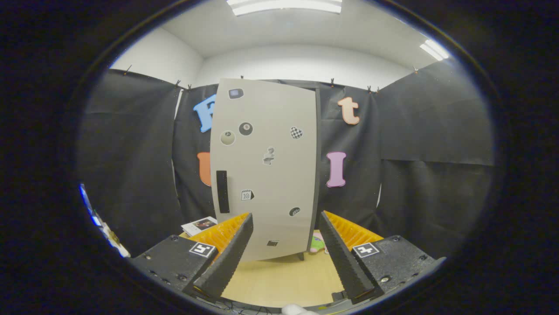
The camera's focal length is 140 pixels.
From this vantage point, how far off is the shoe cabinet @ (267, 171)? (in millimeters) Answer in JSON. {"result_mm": 411}
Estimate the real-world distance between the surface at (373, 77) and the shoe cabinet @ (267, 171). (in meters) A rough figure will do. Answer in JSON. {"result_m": 1.58}
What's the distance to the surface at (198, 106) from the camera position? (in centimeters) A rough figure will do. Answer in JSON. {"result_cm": 97}
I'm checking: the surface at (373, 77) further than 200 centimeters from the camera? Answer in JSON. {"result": false}
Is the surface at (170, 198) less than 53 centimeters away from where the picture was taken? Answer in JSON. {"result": false}
